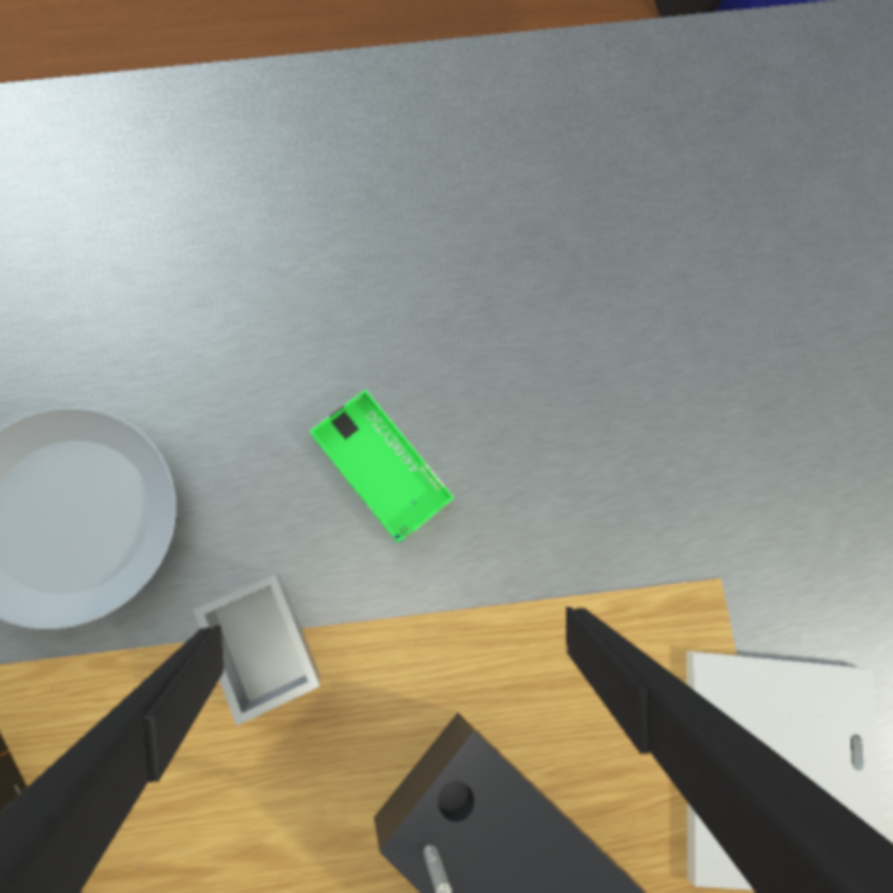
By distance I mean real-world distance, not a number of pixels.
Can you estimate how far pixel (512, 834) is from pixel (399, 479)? 25.5 centimeters
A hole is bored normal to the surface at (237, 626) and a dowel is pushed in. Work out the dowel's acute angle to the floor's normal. 0°
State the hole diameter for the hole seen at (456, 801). 2.4 centimeters
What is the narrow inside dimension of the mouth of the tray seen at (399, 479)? 5.3 centimeters
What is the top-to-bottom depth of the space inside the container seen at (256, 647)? 3.7 centimeters
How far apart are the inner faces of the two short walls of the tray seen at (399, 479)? 10.9 centimeters
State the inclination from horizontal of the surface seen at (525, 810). 0°
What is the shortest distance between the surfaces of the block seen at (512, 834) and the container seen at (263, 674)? 9.6 centimeters
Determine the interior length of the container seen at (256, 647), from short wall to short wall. 7.0 centimeters
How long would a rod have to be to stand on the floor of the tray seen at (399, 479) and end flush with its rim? 1.1 centimeters
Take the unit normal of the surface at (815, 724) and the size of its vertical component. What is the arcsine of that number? 90°
